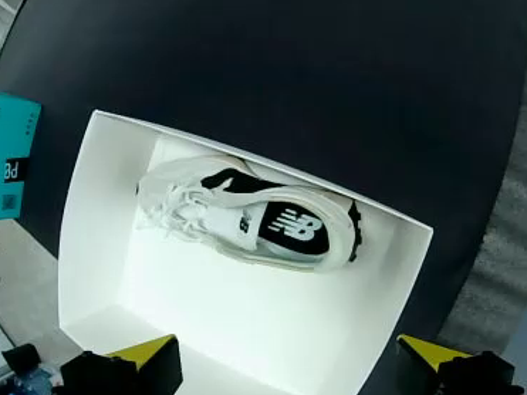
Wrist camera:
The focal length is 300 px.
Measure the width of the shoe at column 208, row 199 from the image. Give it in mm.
88 mm or so.
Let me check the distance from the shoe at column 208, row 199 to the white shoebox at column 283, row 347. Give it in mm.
230 mm or so.
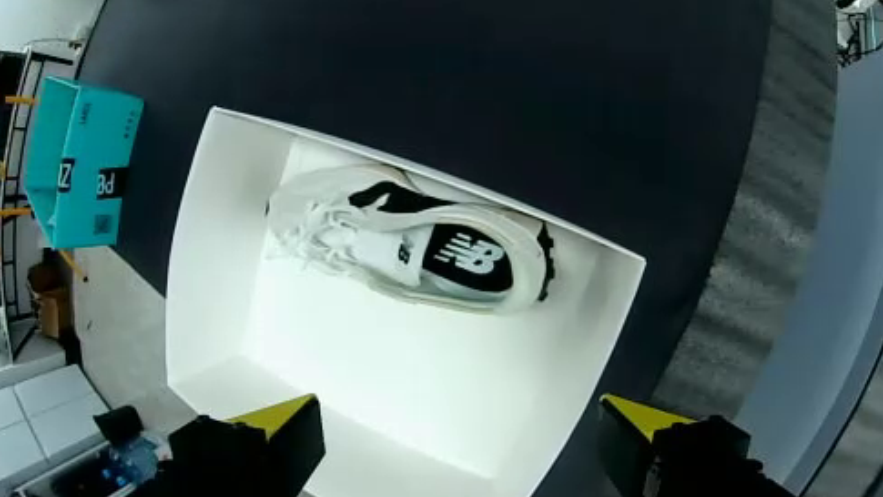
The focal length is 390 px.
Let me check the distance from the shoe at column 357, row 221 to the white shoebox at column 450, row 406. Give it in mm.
225 mm or so.
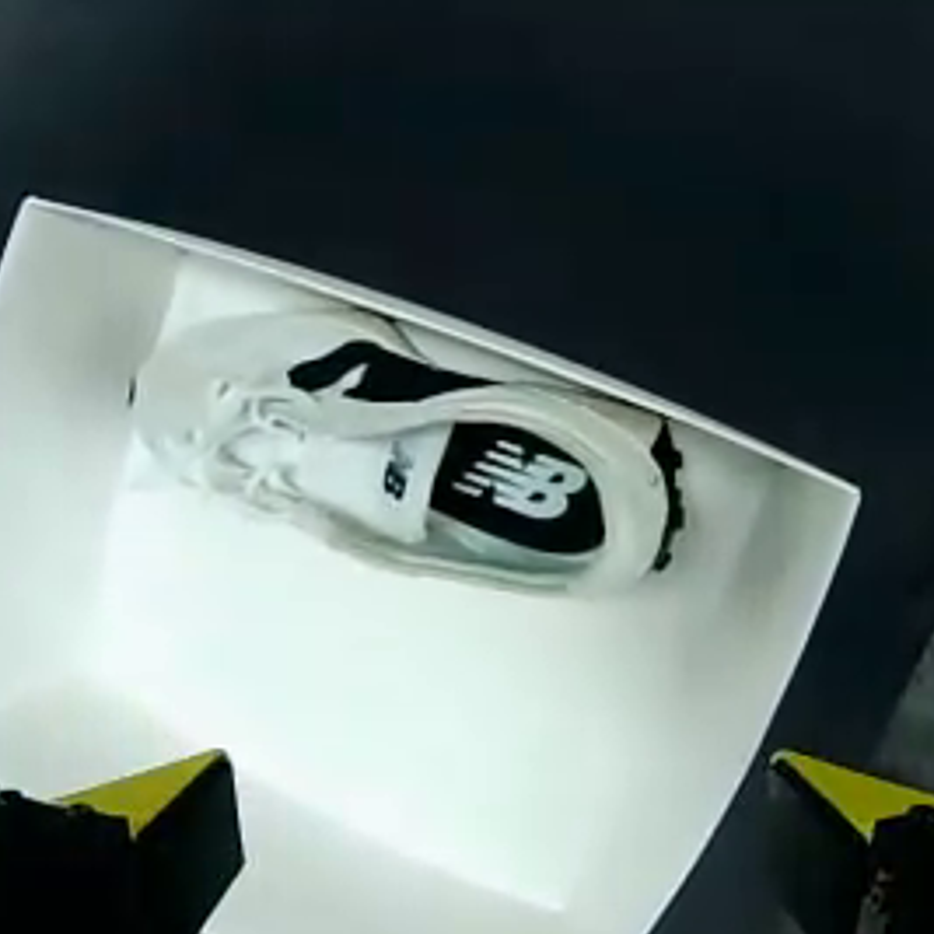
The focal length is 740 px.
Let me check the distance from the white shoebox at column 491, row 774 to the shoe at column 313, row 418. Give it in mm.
226 mm or so.
